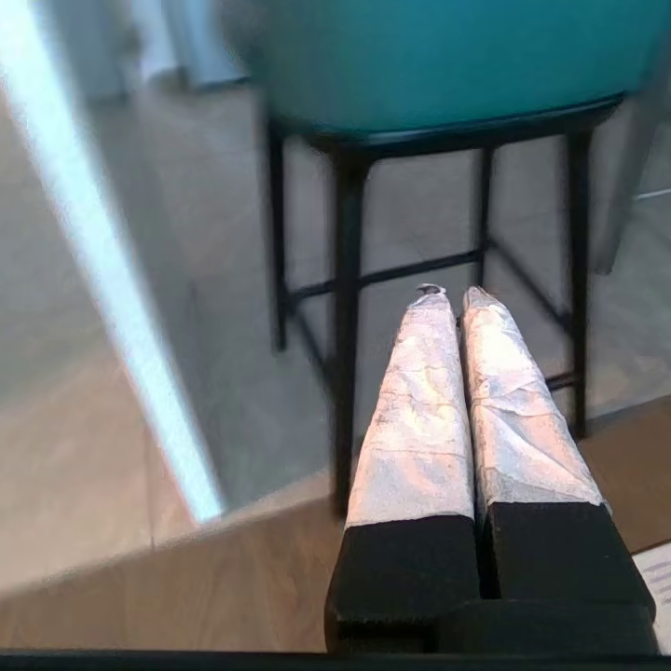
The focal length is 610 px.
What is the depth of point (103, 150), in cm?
51.8
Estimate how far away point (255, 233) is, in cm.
142.6
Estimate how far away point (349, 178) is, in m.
0.591
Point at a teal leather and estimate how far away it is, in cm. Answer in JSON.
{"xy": [364, 63], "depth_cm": 46.6}
